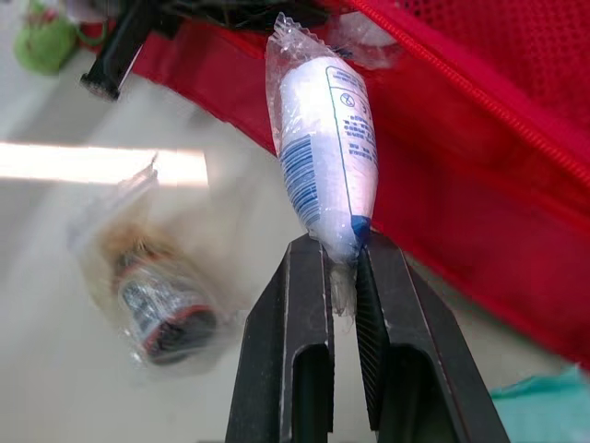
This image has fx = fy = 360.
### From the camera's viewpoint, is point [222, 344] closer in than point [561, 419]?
No

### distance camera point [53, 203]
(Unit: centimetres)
19.9

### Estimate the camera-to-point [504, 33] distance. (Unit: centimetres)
12.5

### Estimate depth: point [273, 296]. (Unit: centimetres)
6.9

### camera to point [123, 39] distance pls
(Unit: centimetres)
15.4

